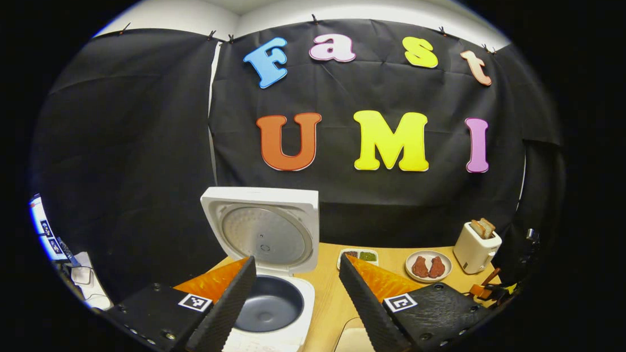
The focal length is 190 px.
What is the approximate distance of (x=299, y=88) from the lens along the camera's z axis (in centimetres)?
73.6

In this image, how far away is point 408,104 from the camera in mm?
653

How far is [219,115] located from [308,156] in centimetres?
53.5

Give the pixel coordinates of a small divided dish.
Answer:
(359, 253)

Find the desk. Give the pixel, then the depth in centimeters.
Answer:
[331,303], 37.0 centimeters

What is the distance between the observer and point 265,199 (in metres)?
0.27

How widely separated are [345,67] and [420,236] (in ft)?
3.14

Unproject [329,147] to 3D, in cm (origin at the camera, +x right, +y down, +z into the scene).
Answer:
(7.2, -13.9, 75.8)

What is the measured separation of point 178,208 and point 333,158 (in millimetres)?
765

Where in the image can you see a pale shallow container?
[354, 345]

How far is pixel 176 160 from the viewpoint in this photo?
0.65 meters

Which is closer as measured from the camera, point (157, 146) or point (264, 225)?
point (264, 225)

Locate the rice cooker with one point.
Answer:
(272, 319)

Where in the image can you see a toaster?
[476,247]

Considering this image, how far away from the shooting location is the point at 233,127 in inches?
32.02

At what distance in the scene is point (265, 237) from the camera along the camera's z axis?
1.032ft

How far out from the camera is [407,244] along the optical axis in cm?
74.6

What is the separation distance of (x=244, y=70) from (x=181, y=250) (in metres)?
1.10

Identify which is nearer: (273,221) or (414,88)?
(273,221)

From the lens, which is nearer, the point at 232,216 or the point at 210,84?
the point at 232,216

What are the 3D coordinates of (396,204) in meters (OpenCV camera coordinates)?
(0.365, 0.141, 0.726)

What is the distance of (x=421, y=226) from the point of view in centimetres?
71.1
